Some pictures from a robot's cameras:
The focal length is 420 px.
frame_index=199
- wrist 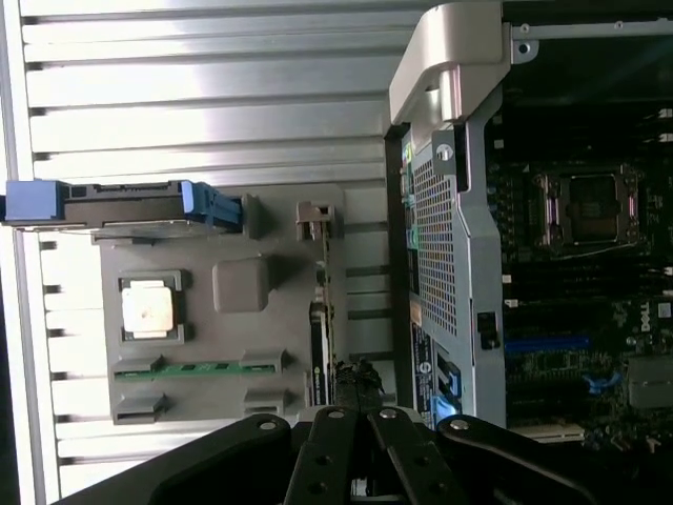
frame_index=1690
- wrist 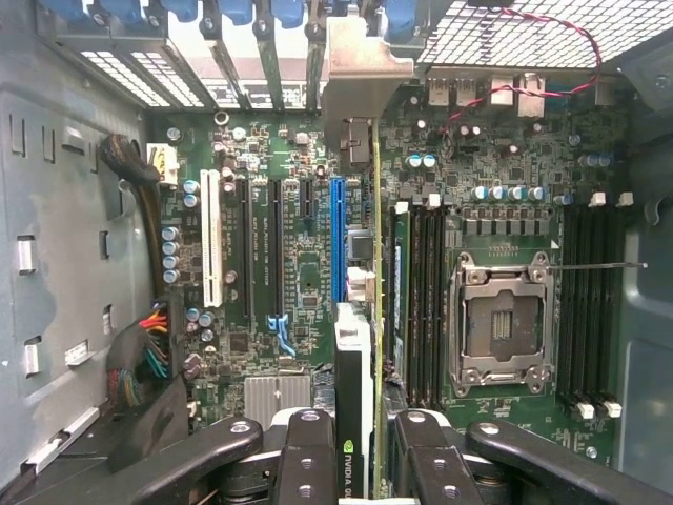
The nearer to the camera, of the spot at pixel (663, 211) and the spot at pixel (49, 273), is the spot at pixel (49, 273).
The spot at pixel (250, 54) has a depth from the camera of 17.8 cm.
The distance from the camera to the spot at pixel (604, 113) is 28.5 cm.
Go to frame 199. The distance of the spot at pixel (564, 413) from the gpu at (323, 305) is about 24.9 cm.
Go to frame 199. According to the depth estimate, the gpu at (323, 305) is 30.6 cm from the camera.
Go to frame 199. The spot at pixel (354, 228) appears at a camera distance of 38.0 cm.
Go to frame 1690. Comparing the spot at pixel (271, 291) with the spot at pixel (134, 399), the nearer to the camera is the spot at pixel (134, 399).
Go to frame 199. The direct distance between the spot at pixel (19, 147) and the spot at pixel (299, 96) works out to 25.6 cm.
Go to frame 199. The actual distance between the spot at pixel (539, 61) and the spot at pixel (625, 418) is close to 32.6 cm.
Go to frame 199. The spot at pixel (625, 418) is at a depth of 37.4 cm.
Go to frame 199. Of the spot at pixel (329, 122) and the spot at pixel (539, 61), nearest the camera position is the spot at pixel (539, 61).
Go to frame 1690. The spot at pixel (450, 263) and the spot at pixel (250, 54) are 18.2 cm apart.
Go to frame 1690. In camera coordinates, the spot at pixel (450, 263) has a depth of 28.5 cm.
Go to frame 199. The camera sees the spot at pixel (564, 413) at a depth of 37.1 cm.
